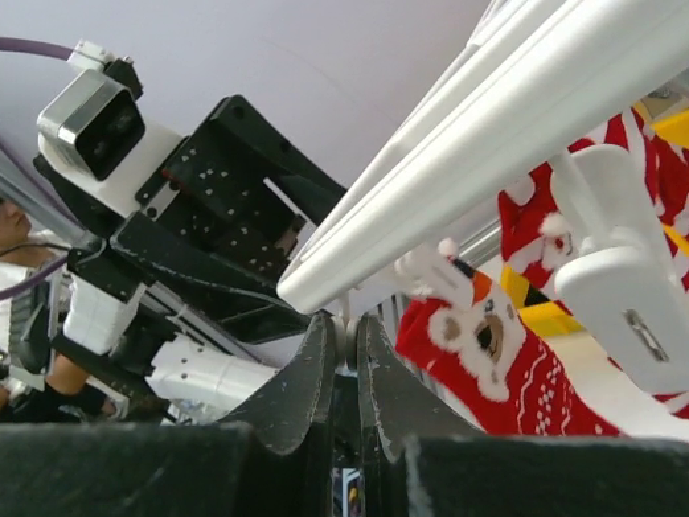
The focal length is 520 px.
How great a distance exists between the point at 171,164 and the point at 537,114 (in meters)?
0.247

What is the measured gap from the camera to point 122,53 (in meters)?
0.671

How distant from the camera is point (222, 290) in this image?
27.0 cm

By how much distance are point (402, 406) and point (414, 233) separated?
34 millimetres

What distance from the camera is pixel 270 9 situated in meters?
0.636

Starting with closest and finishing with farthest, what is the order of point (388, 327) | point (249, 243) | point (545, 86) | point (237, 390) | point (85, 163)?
point (545, 86) < point (85, 163) < point (249, 243) < point (237, 390) < point (388, 327)

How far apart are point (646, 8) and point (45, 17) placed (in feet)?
2.510

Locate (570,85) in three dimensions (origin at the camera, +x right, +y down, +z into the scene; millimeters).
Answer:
(30, -23, 67)

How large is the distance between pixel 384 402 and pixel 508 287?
1.831ft

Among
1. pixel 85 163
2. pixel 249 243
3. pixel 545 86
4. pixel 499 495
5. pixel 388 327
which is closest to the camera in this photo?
pixel 499 495

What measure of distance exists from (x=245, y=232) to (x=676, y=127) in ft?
1.761

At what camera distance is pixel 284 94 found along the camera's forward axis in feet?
2.277

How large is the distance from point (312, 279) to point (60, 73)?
0.715 metres

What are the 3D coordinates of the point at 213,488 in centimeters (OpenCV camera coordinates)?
(-0.8, 1.4, 3.2)

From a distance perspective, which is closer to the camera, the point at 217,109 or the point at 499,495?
the point at 499,495

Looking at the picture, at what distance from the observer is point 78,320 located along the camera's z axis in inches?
21.96

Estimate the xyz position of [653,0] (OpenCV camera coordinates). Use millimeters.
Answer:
(37, -31, 59)

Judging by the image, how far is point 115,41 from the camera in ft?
2.174

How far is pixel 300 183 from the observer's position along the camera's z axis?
297mm

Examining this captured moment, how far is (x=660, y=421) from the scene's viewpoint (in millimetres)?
438

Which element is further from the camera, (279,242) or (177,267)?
(279,242)

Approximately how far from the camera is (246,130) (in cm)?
29.4

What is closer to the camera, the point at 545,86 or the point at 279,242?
the point at 545,86
